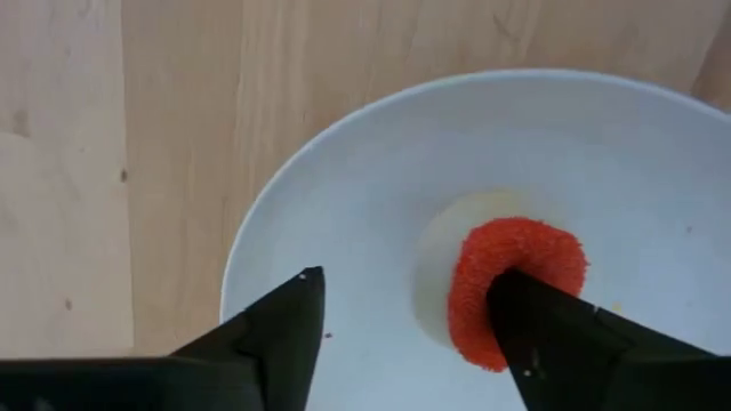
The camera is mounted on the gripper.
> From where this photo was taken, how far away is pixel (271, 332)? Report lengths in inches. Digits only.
2.6
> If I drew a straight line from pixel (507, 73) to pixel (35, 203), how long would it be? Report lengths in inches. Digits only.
8.2
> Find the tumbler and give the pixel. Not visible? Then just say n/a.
n/a
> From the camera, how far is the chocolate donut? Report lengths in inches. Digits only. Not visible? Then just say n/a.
n/a
